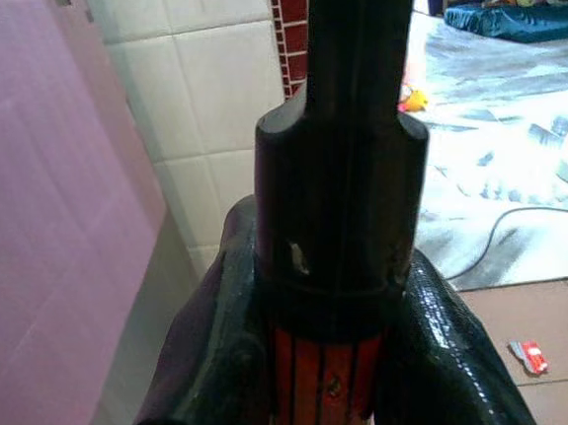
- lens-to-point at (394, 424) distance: 6 cm.
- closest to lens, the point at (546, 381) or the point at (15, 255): The point at (15, 255).
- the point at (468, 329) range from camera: 6 cm.
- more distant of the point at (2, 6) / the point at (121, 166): The point at (121, 166).
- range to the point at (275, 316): 6 cm.
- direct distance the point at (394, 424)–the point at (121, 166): 59 cm.
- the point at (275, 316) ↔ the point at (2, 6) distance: 48 cm.
